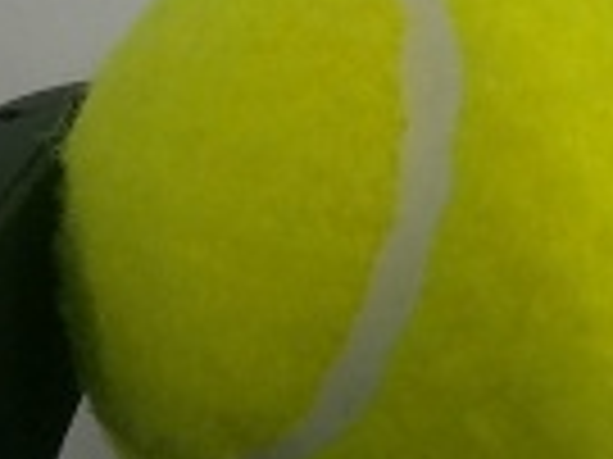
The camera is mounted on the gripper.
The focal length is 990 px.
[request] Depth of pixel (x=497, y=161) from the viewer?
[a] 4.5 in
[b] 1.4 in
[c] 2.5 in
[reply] [c]
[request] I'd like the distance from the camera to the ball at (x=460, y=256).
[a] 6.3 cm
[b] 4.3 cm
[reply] [a]
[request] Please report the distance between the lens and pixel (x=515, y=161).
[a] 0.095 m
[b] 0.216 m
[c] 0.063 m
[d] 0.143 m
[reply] [c]
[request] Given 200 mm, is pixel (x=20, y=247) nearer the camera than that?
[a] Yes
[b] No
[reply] [a]
